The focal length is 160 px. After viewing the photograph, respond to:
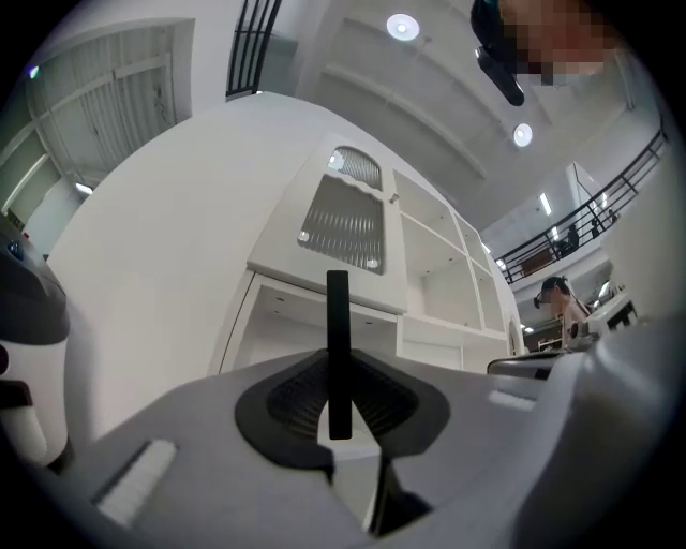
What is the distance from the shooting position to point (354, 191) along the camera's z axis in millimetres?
406

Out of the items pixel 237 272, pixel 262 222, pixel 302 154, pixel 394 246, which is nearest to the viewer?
pixel 394 246

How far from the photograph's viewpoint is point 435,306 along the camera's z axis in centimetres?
65.0

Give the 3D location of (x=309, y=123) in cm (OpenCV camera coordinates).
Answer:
(-28.5, -134.0, 114.5)

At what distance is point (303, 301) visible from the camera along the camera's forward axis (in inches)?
10.47

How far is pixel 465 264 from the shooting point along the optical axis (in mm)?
566

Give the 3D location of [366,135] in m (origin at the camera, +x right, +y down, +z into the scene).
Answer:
(0.295, -1.595, 1.550)

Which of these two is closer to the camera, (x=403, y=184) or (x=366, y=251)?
(x=366, y=251)

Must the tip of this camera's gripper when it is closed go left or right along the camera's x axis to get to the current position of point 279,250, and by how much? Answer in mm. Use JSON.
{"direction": "left", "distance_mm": 105}

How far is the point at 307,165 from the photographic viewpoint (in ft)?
1.22

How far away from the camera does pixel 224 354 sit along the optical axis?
16.9 centimetres

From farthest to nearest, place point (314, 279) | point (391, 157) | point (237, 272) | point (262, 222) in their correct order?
point (391, 157)
point (262, 222)
point (237, 272)
point (314, 279)

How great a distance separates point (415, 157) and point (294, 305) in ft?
15.76

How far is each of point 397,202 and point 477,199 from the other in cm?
506.2

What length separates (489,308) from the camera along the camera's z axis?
2.034 feet

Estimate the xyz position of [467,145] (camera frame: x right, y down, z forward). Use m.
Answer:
(2.919, -2.913, 2.560)

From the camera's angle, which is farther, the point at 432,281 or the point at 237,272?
the point at 432,281

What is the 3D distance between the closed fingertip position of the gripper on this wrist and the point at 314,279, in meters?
0.15

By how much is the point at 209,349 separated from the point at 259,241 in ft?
1.13

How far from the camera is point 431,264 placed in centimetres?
66.5

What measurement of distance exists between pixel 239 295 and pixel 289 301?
93mm

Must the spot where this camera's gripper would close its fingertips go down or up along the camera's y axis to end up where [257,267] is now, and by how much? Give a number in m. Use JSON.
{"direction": "up", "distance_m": 0.060}

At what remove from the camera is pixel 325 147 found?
45.8cm

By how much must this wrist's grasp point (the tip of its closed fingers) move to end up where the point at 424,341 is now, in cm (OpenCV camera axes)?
(33.3, 23.0, 47.1)

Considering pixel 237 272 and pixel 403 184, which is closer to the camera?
pixel 237 272

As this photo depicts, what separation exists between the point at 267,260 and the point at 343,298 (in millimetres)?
165

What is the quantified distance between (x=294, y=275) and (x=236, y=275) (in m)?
0.31
